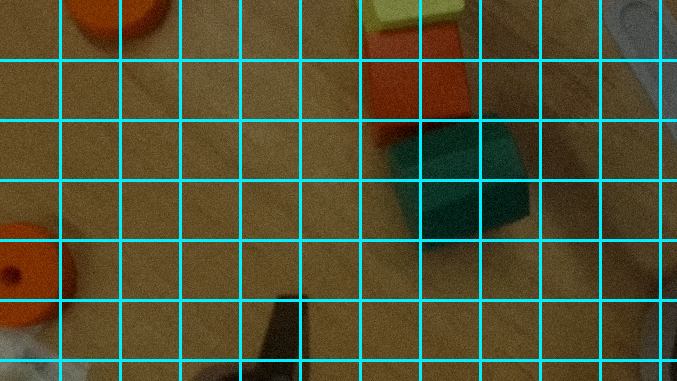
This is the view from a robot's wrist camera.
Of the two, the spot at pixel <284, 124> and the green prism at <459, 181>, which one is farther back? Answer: Probably the spot at pixel <284, 124>.
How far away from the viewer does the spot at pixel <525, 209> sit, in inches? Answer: The depth is 8.8 inches.
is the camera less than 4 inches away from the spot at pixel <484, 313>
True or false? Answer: false
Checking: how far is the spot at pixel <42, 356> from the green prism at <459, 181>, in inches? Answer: Roughly 6.3 inches.
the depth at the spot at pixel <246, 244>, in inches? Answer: It's roughly 9.9 inches from the lens.
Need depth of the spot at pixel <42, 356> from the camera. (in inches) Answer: 9.7 inches from the camera.
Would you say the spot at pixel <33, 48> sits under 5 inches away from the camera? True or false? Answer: false
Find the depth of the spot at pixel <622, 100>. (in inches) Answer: Roughly 10.2 inches from the viewpoint.
